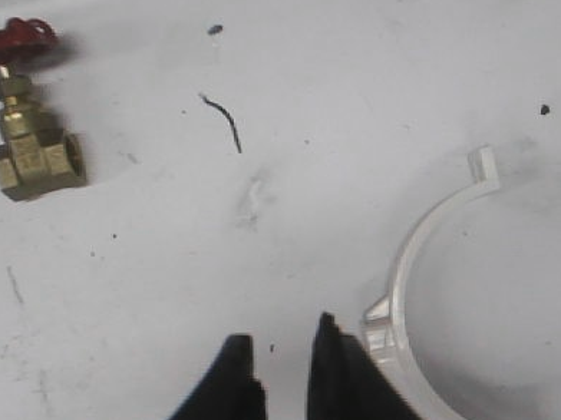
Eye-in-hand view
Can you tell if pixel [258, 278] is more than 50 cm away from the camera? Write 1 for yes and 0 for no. 0
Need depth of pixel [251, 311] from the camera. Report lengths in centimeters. 32.7 cm.
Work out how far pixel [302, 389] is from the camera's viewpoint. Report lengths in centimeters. 32.1 cm.
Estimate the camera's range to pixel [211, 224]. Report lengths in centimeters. 33.3 cm.
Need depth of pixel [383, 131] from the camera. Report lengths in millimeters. 334 mm.
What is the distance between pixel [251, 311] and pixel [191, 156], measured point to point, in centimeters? 7.9 cm.
